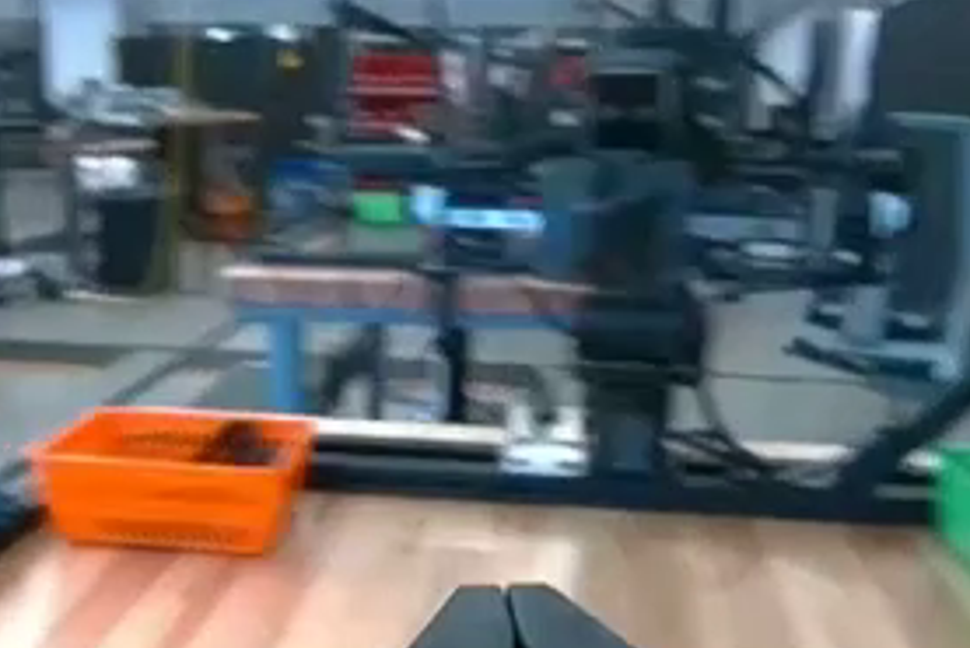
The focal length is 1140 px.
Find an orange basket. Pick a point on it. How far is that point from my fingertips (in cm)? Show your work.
Where the fingertips would meet: at (515, 642), depth: about 11.0 cm
Orange basket: at (148, 488), depth: about 64.8 cm
Ahead = object depth - fingertip depth = 64.8 - 11.0 = 53.8 cm
Right of the fingertips: about -15.9 cm
Down from the fingertips: about 0.6 cm
Straight-line distance = sqrt(ahead^2 + right^2 + down^2) = sqrt(53.8^2 + (-15.9)^2 + 0.6^2) = 56.1 cm
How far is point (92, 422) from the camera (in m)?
0.740
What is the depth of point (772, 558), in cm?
67.5
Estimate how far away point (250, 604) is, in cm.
60.0
